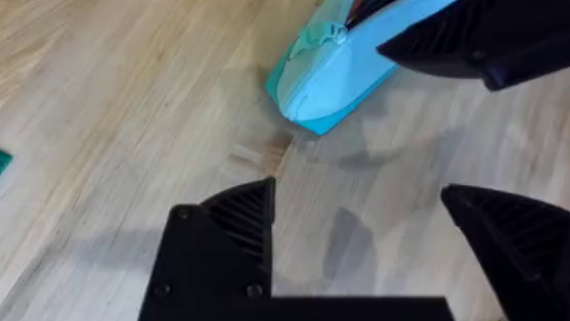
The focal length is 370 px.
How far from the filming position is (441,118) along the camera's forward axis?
1.328ft

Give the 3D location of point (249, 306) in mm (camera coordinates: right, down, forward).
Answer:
(-11, 43, 109)

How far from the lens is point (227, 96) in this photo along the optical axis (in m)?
0.36

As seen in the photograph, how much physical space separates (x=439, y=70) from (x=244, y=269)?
0.458ft

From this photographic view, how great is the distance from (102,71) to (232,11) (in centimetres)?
13.9

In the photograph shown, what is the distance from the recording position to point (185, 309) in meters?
0.12

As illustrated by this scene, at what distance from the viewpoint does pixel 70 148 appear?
0.31 meters

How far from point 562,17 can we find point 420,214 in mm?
246

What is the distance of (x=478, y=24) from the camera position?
173mm

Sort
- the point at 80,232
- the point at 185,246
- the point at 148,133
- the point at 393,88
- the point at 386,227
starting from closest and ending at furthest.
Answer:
the point at 185,246
the point at 80,232
the point at 148,133
the point at 386,227
the point at 393,88

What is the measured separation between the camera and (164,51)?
0.35m

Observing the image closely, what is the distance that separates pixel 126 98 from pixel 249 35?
13.5cm

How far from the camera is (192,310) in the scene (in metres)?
0.12

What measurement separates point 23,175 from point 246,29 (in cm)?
24.0

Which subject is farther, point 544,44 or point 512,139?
point 512,139

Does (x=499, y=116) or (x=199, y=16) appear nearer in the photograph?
(x=199, y=16)

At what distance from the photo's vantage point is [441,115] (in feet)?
1.33

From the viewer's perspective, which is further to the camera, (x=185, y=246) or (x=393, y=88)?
(x=393, y=88)

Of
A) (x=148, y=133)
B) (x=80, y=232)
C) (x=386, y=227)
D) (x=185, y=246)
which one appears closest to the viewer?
(x=185, y=246)

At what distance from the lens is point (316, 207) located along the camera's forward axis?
0.35 meters

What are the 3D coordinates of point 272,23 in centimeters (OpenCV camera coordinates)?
(-1.3, -14.2, 38.8)

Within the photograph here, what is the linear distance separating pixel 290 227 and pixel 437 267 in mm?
149

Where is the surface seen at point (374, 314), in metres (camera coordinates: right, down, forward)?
(0.024, 0.042, 0.101)
